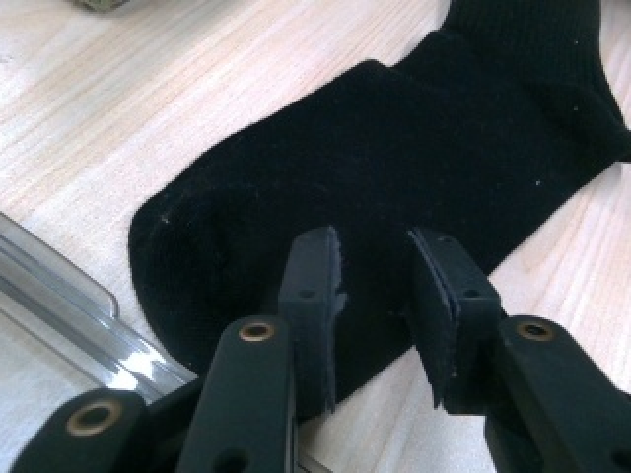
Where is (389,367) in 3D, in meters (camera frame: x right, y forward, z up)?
(0.017, 0.098, -0.030)

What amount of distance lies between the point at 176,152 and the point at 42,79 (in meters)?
0.044

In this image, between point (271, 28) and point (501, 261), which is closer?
point (501, 261)

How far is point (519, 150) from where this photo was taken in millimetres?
143

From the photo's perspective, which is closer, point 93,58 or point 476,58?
point 93,58

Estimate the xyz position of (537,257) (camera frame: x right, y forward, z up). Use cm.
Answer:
(7.2, 13.5, -0.7)

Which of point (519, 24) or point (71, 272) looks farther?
point (519, 24)

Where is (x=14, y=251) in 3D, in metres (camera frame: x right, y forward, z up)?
(-0.070, 0.102, -0.003)

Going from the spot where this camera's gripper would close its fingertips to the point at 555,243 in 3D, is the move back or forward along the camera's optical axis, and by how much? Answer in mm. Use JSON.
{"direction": "forward", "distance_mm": 26}

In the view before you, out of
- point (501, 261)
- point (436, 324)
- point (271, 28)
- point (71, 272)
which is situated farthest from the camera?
point (271, 28)

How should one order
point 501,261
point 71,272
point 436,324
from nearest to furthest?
point 436,324 → point 71,272 → point 501,261

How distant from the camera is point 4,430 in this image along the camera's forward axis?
0.087 meters

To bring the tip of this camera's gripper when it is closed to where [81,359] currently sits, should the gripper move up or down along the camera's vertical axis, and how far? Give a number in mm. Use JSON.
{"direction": "down", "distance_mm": 20}

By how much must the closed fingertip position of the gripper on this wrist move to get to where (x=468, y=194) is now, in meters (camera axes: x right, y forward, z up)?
(0.031, 0.012, 0.020)

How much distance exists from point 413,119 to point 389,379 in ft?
0.263

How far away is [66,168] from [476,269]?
105 millimetres

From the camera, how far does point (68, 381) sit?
3.67 inches

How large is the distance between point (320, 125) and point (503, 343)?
0.082 m

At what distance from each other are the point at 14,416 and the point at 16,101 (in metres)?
0.084

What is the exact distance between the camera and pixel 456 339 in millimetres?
70

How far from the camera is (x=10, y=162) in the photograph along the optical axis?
113mm

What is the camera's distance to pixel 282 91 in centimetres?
14.3

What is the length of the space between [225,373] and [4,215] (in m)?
0.082

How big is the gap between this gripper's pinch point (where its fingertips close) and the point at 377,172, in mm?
26

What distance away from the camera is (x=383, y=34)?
0.546 feet

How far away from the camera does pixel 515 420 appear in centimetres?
6.3

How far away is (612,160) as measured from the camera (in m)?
0.157
